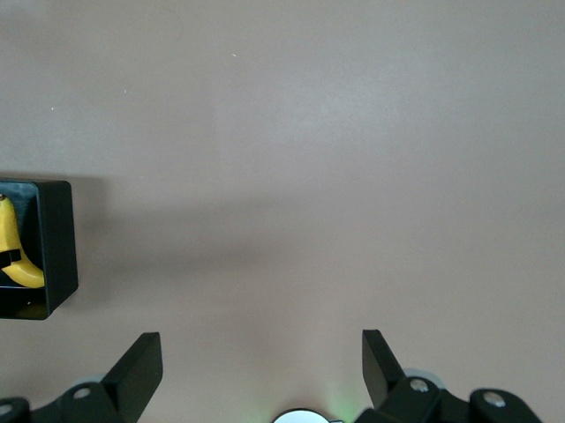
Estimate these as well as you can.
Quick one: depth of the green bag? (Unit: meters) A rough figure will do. not in view
camera to point (73,60) distance pls
(Unit: meters) A rough figure will do. 0.60 metres
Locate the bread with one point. not in frame
